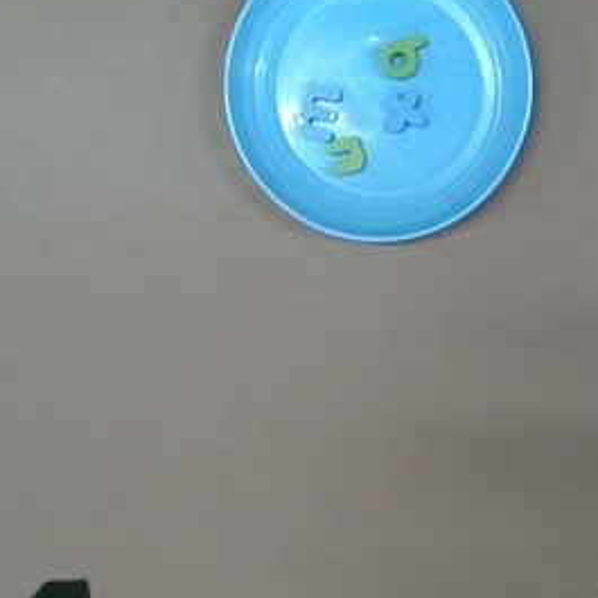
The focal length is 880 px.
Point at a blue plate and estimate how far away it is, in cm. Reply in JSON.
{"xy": [380, 62], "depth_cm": 57.8}
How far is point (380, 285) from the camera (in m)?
0.601
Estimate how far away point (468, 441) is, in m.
0.614
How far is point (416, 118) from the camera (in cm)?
58.2
